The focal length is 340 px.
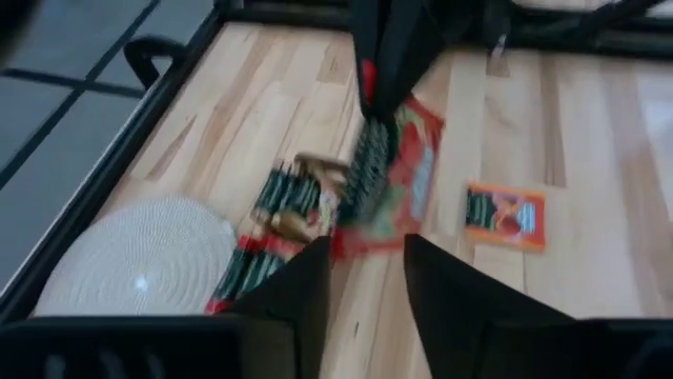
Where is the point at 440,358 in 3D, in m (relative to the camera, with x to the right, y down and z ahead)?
(0.024, 0.038, 0.079)

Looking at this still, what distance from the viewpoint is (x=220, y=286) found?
0.258 m

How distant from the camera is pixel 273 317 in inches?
2.32

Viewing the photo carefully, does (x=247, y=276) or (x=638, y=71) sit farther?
(x=638, y=71)

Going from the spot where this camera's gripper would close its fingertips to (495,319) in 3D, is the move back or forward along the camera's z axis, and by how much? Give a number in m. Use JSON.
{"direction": "back", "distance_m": 0.052}

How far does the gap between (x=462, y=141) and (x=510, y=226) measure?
113 mm

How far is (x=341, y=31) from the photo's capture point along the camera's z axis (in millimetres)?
512

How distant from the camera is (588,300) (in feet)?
0.964

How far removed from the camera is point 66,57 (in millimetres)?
2009

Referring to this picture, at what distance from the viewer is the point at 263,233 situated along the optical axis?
27.8 cm

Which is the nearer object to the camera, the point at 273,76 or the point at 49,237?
the point at 49,237

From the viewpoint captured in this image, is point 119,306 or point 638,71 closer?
point 119,306

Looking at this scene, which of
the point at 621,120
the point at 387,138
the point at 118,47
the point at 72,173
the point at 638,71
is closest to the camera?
the point at 387,138

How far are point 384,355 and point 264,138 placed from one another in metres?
0.273

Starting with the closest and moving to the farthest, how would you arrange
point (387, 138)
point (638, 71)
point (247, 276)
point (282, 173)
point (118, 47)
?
1. point (387, 138)
2. point (247, 276)
3. point (282, 173)
4. point (638, 71)
5. point (118, 47)

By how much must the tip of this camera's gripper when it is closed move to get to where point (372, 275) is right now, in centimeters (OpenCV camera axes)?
(2.2, 5.8, 21.1)

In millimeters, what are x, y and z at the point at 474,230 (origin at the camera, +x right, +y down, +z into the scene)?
(133, 36, 332)

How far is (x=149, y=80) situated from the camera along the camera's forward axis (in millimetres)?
513

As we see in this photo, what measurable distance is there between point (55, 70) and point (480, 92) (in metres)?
2.447

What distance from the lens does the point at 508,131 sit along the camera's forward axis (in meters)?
0.393

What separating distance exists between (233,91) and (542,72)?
1.337 ft

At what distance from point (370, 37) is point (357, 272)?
245mm

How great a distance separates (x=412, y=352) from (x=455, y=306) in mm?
246

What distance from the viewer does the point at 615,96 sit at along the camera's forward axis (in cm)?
40.8

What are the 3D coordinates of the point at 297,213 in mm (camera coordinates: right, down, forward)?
(-34, 17, 282)

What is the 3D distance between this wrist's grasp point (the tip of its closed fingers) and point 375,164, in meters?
0.031

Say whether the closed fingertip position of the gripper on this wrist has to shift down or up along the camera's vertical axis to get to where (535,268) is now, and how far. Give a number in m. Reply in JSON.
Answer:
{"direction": "down", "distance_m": 0.051}
